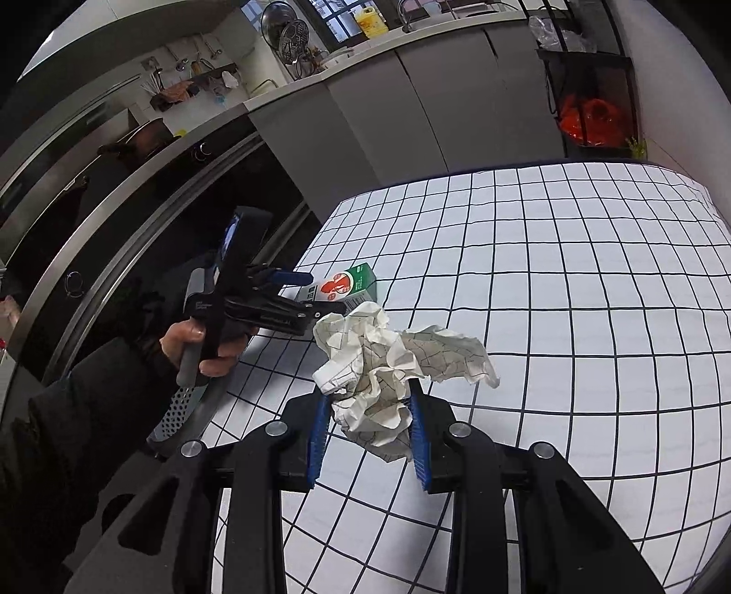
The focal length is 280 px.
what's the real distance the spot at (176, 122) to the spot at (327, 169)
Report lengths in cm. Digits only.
82.0
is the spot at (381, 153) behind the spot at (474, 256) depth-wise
Yes
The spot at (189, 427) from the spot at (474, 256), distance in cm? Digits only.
41.7
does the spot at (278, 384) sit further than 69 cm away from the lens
No
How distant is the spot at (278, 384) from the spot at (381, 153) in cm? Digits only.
118.8
